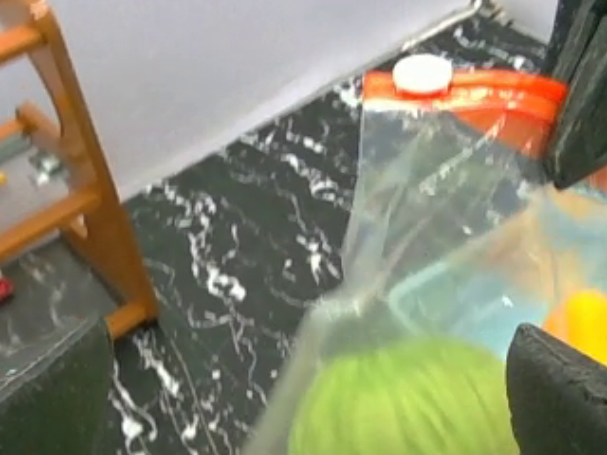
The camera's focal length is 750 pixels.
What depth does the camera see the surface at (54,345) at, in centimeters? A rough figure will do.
13 centimeters

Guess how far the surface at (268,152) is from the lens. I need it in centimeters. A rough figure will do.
83 centimeters

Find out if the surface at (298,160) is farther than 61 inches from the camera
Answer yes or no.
no

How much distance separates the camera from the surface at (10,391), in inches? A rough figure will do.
4 inches

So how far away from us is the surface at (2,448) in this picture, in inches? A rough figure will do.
4 inches

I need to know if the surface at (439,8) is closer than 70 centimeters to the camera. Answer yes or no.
no

